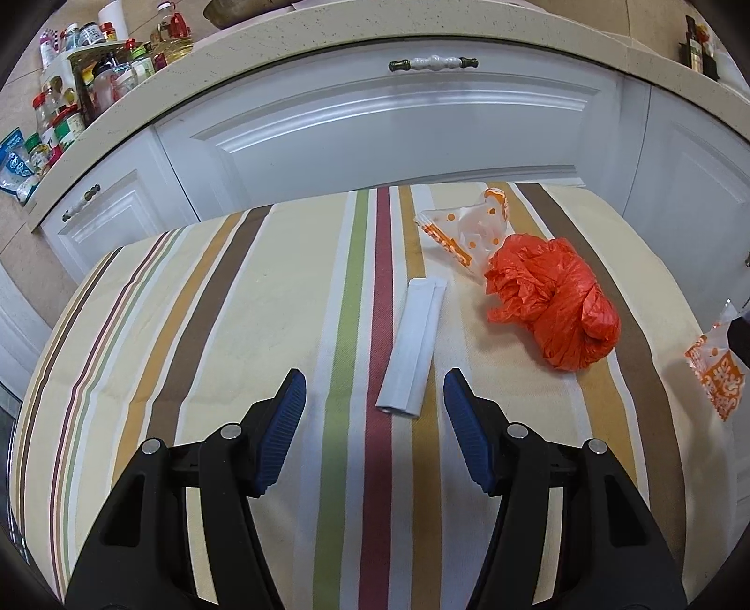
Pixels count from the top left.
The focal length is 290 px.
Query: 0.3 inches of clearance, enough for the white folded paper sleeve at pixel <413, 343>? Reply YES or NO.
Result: NO.
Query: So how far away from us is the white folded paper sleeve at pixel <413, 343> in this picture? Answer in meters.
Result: Looks like 0.146 meters.
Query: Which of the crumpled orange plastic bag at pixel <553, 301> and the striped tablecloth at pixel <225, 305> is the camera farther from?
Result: The striped tablecloth.
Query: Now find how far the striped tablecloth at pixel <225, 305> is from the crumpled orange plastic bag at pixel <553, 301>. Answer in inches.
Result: I'd say 8.3 inches.
